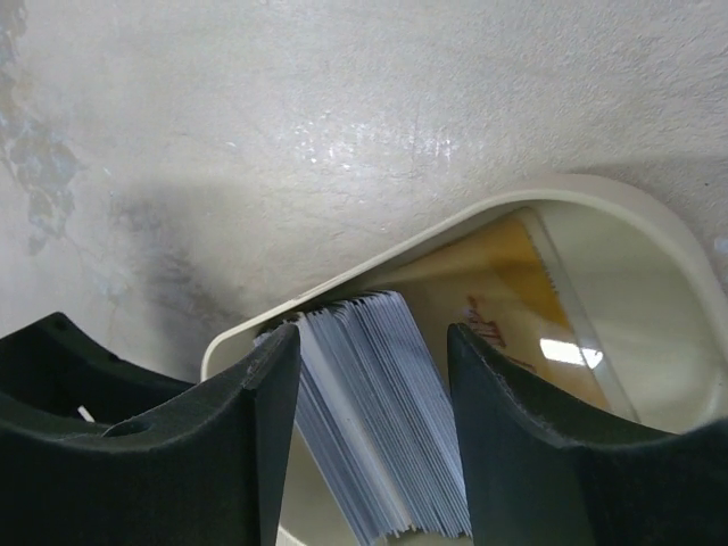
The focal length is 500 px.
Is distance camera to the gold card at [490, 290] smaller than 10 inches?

yes

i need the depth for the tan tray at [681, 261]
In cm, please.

about 13.0 centimetres

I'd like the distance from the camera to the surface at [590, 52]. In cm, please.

about 13.4 centimetres

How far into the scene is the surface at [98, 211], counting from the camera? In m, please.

about 0.295 metres

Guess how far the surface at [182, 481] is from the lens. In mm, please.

about 60 millimetres

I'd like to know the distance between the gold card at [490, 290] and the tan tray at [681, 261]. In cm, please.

about 5.9 centimetres

